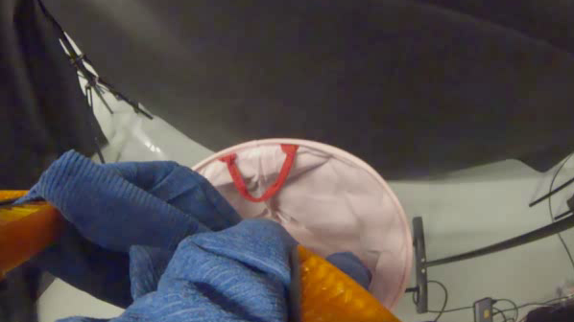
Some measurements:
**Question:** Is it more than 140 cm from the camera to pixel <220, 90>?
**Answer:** No

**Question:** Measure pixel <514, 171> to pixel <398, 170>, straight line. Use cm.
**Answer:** Approximately 50.3 cm

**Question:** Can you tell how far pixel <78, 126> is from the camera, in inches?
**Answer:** Approximately 36.9 in

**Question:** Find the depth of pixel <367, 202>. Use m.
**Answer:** Approximately 0.513 m

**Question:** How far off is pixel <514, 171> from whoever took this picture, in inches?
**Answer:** Approximately 35.2 in

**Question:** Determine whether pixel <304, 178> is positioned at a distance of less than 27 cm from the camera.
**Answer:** No

